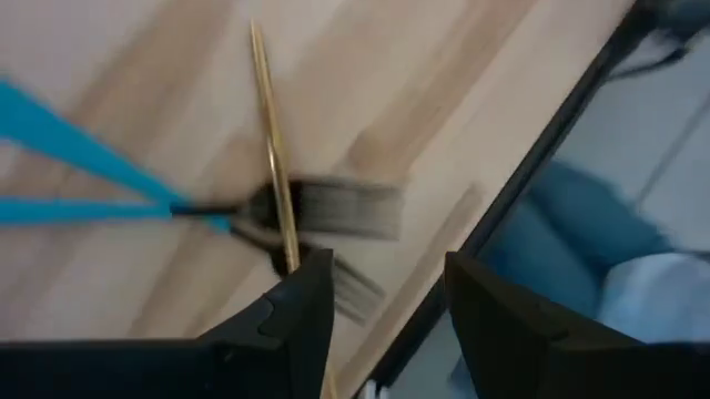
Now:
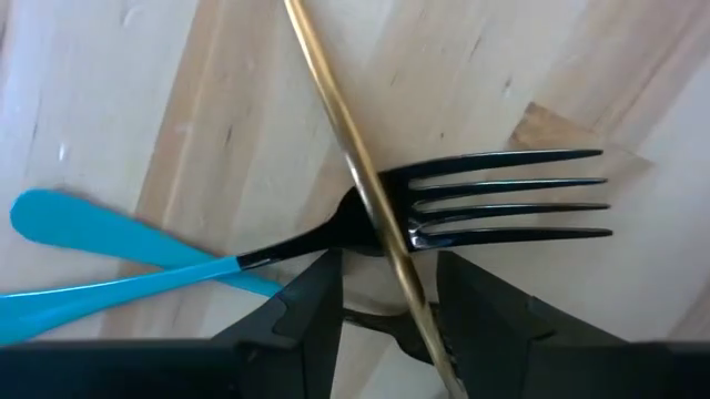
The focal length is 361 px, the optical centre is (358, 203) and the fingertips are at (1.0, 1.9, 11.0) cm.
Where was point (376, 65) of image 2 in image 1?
[287, 82]
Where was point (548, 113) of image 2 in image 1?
[369, 138]
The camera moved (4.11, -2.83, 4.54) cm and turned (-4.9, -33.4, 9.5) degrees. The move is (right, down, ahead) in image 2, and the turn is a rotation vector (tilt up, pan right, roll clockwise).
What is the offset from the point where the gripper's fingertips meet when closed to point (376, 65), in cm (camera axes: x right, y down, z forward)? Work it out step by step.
Match in image 1: (287, 82)
Lens distortion: small
Corrected for the turn = (287, 82) rotated by (4.9, 33.4, -9.5) degrees = (482, 36)
Disparity in x = 482 - 376 = 106 px
Pixels from centre = 482 - 358 = 124 px
Depth = (focal length · move right - pixels from centre · move ahead) / disparity = (361 · 4.11 - 124 · 4.54) / 106 = (1483.71 - 562.96) / 106 = 920.75 / 106 = 8.7 cm
Right of the camera = (x - centre x) · depth / focal length = (376 - 358) · 8.7 / 361 = 0.4 cm
Down from the camera = (y - centre y) · depth / focal length = (65 - 203) · 8.7 / 361 = -3.3 cm
Offset = (right, down, depth) - fingertips = (0.4, -3.3, 8.7) - (1.0, 1.9, 11.0) = (-0.6, -5.2, -2.3) cm
Between the fingers? no
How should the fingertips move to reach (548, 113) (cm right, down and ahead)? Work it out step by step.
Match in image 1: (369, 138)
Lens distortion: small
Corrected for the turn = (369, 138) rotated by (4.9, 33.4, -9.5) degrees = (596, 65)
Disparity in x = 596 - 548 = 48 px
Pixels from centre = 596 - 358 = 238 px
Depth = (focal length · move right - pixels from centre · move ahead) / disparity = (361 · 4.11 - 238 · 4.54) / 48 = (1483.71 - 1080.52) / 48 = 403.19 / 48 = 8.4 cm
Right of the camera = (x - centre x) · depth / focal length = (548 - 358) · 8.4 / 361 = 4.4 cm
Down from the camera = (y - centre y) · depth / focal length = (113 - 203) · 8.4 / 361 = -2.1 cm
Offset = (right, down, depth) - fingertips = (4.4, -2.1, 8.4) - (1.0, 1.9, 11.0) = (3.4, -4.0, -2.6) cm
Between the fingers? no
